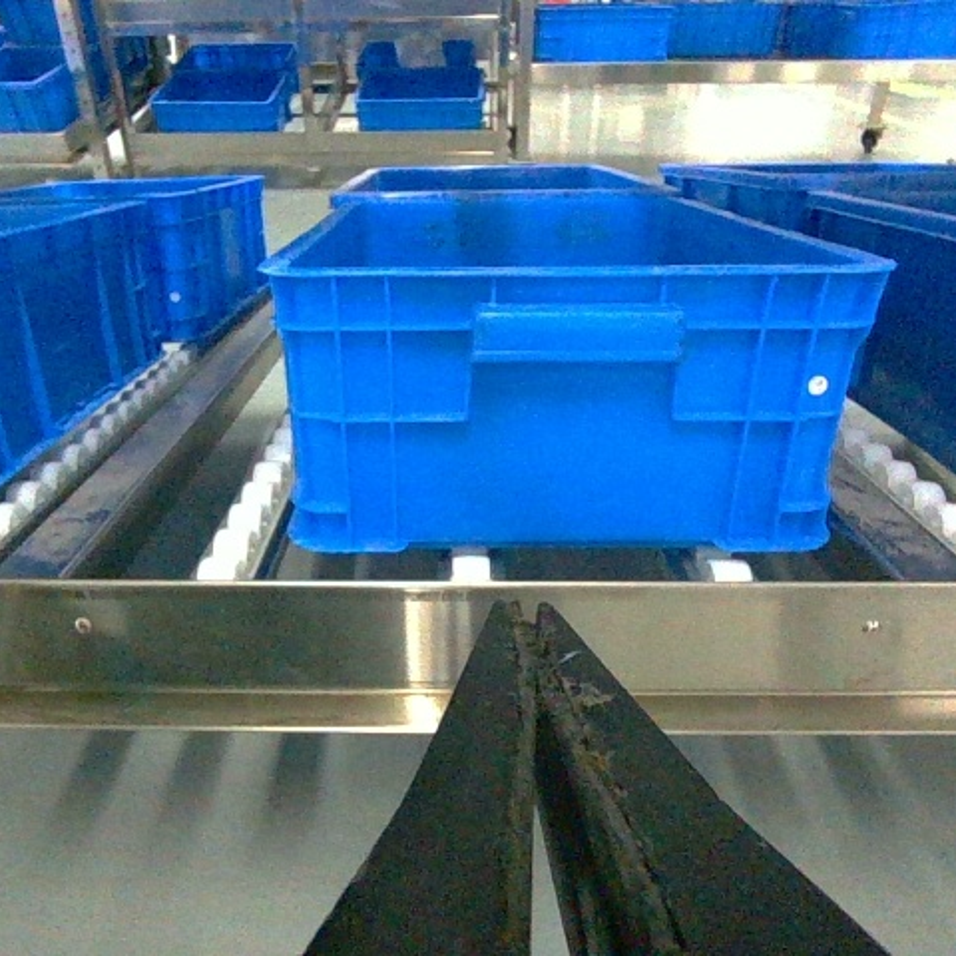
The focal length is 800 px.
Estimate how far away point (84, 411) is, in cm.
68.6
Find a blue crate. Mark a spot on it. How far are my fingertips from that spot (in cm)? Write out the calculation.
Where the fingertips would meet: pixel (496, 671), depth ≈ 10.1 cm
Blue crate: pixel (604, 367), depth ≈ 41.2 cm
Forward = object depth - fingertip depth = 41.2 - 10.1 = 31.1 cm
Right of the fingertips ≈ 8.4 cm
Down from the fingertips ≈ -8.7 cm
Distance = √(forward² + right² + down²) = √(31.1² + 8.4² + (-8.7)²) = 33.4 cm
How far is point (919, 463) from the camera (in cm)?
63.5
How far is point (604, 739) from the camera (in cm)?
7.5
